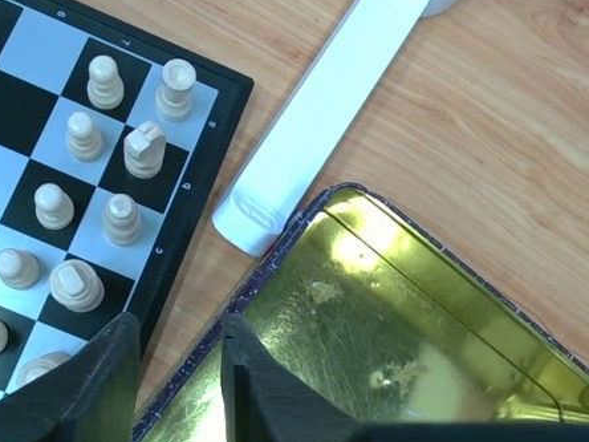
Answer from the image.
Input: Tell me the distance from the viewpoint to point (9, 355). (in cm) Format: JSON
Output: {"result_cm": 21.6}
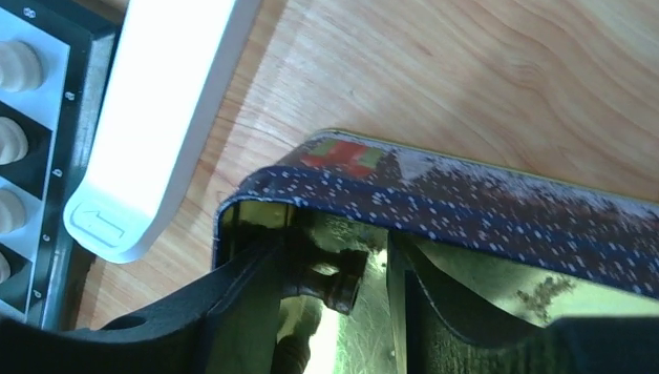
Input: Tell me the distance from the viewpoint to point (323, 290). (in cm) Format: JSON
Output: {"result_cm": 15.0}
